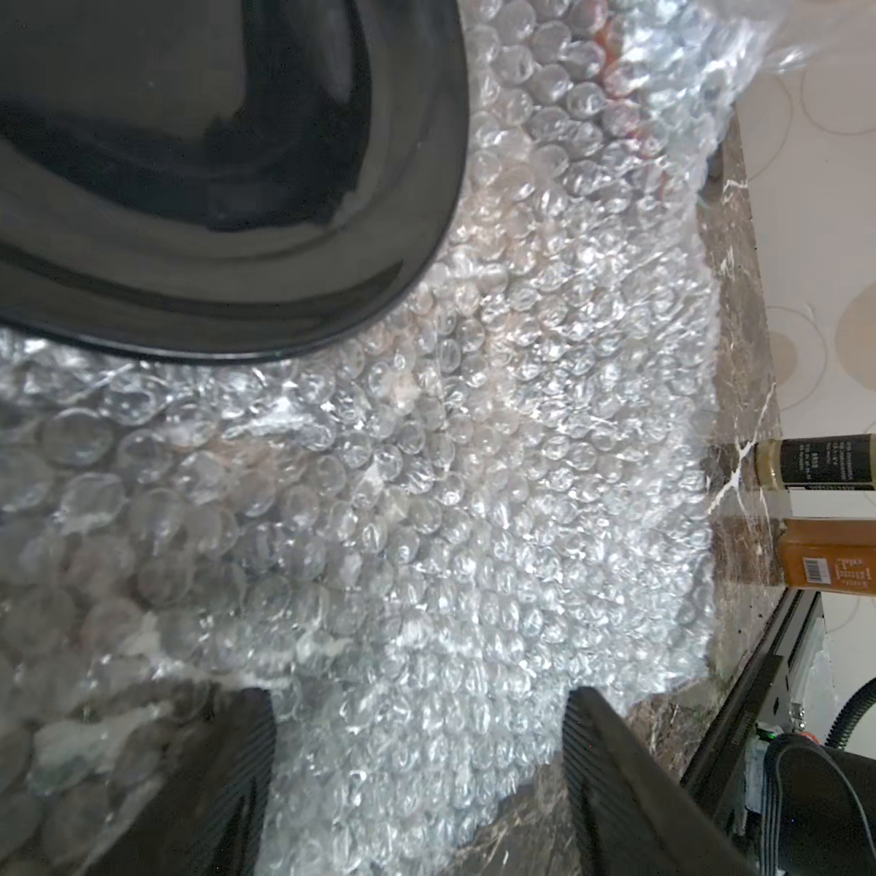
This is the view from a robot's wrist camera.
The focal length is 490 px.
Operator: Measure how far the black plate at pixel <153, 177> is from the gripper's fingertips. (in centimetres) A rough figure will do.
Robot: 11
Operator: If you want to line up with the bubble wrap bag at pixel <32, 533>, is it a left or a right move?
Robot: left
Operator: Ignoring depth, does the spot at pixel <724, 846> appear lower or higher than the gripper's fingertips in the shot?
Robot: lower
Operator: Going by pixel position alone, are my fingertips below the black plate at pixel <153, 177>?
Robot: yes
